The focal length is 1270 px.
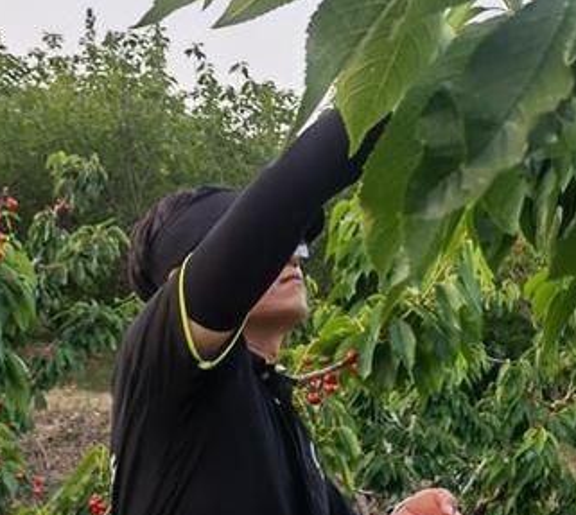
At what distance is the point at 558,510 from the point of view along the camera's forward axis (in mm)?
6138

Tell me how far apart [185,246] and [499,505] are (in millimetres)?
4106

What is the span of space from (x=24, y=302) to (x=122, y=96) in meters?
13.2

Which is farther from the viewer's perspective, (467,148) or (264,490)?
(264,490)

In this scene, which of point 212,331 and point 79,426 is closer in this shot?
point 212,331

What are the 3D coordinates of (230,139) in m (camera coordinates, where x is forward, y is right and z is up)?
(17.13, -0.77, 1.60)

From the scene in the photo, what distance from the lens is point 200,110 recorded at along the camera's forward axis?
17121 mm

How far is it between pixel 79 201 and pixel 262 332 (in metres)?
4.50

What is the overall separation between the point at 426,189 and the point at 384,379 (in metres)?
3.22

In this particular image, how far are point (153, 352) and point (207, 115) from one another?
1543cm

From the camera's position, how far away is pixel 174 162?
53.5 feet

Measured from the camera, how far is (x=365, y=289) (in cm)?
449

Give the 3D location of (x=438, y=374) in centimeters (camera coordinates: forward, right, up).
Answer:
(390, 46, -36)

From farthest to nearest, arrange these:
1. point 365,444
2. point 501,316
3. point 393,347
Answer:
point 501,316 > point 365,444 > point 393,347

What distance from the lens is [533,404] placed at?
6.09m

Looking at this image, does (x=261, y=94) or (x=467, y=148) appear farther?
(x=261, y=94)

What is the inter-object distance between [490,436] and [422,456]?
51 centimetres

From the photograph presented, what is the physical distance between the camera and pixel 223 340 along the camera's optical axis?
1.66m

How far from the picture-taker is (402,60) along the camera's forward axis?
67 centimetres

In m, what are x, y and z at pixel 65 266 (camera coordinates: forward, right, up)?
(5.82, -1.00, -0.04)

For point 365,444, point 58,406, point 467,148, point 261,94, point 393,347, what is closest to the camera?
point 467,148

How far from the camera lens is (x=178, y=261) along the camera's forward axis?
1957mm

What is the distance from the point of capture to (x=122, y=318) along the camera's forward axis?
5.80 meters
